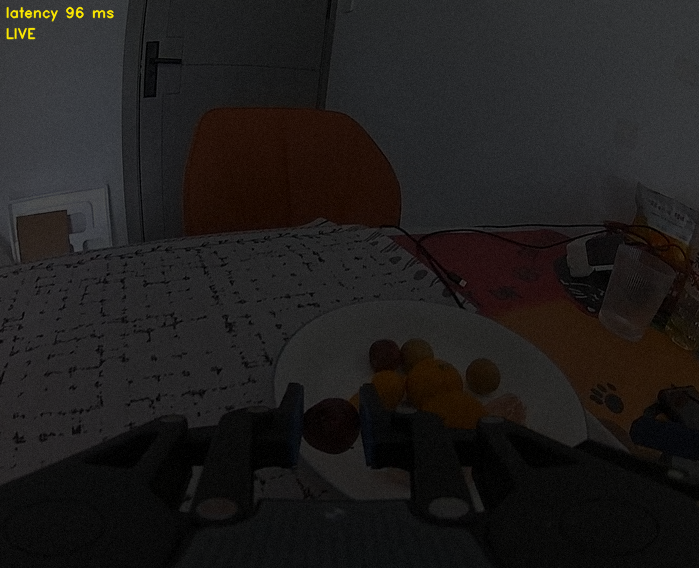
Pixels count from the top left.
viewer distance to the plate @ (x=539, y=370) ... 269mm.
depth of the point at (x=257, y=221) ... 735mm.
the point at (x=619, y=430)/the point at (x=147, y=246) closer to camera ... The point at (x=619, y=430).
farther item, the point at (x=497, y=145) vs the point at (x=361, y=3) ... The point at (x=361, y=3).
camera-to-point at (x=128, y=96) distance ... 1240mm.
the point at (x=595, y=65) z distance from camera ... 626mm.
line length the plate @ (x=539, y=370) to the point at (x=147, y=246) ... 442mm.
